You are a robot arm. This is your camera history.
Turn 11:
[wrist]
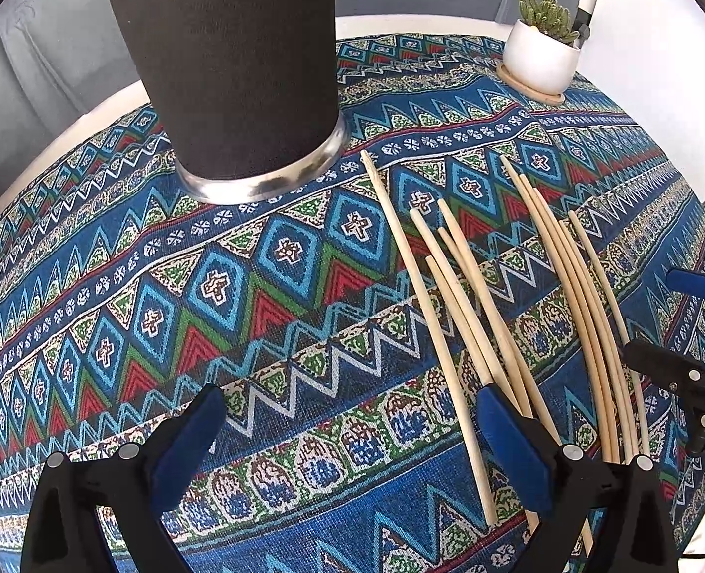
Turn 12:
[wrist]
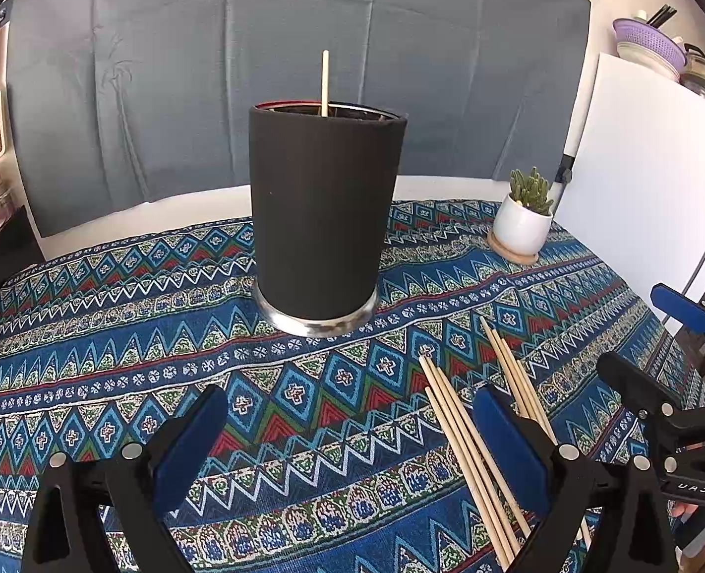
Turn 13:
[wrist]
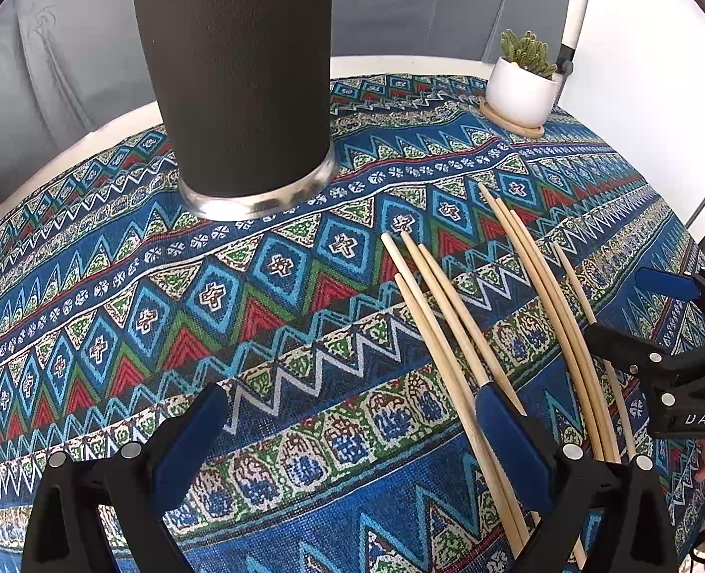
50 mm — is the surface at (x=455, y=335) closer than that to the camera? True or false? false
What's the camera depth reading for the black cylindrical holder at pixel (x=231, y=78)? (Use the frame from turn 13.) 108 mm, roughly.
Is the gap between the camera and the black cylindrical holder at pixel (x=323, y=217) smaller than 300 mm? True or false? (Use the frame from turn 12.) true
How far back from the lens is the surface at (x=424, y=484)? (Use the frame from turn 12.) It's roughly 156 mm from the lens.
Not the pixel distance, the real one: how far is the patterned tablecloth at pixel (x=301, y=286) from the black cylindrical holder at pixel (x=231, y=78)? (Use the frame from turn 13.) The distance is about 106 mm.
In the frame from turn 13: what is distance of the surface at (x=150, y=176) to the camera It's about 199 mm away.
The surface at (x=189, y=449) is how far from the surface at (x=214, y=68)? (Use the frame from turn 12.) It comes to 440 mm.
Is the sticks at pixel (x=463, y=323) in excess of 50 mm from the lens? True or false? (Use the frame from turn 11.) true
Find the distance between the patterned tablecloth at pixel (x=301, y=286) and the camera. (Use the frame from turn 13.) The camera is 144 mm from the patterned tablecloth at pixel (x=301, y=286).
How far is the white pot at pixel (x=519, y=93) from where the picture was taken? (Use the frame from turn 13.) It's 236 mm away.
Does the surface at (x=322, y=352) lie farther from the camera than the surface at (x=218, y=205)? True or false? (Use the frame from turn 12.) false
